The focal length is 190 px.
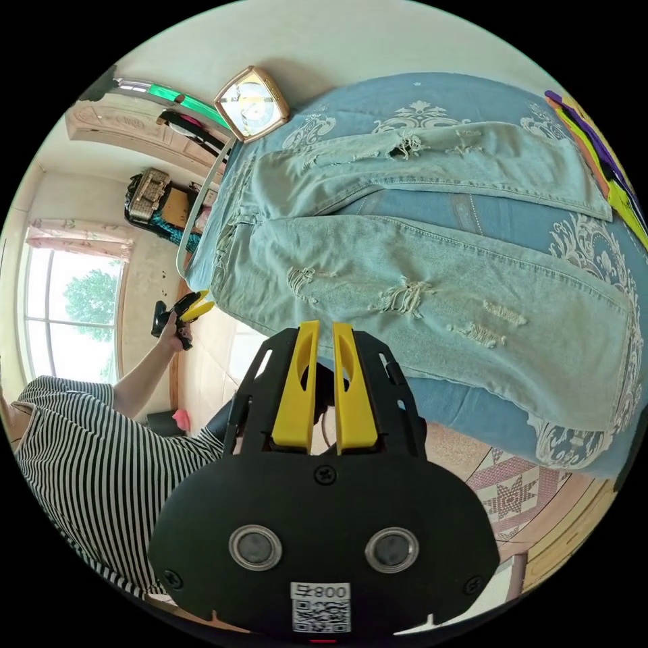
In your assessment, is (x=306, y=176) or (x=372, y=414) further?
(x=306, y=176)

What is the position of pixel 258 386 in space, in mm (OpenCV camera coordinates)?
(-29, 25, 76)

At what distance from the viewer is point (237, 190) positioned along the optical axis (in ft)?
2.116

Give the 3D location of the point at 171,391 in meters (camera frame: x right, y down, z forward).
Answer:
(-2.863, 1.173, 2.681)

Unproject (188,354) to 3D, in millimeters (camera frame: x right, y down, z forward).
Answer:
(-1982, 379, 2278)

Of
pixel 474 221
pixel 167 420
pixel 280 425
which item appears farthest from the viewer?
pixel 167 420

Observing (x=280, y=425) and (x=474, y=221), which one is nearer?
(x=280, y=425)

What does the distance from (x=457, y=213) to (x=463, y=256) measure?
0.265 feet

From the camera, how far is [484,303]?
0.669 ft

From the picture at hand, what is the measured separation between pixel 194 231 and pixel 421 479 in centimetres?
263.0

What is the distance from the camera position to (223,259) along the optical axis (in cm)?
57.7

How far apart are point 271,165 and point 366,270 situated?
0.545m

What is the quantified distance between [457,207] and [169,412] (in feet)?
14.079

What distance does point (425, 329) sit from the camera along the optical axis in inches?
9.92

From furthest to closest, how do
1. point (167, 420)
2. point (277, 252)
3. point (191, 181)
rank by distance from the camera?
1. point (167, 420)
2. point (191, 181)
3. point (277, 252)

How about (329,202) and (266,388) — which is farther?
(329,202)

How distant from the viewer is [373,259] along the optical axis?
0.985ft

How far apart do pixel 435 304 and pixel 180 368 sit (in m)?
3.577

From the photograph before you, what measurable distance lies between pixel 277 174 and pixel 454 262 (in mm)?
577

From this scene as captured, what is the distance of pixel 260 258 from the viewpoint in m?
0.469

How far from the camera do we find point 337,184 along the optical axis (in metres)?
0.324

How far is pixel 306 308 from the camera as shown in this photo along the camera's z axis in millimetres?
352

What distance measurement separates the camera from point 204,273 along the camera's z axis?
72.1 cm
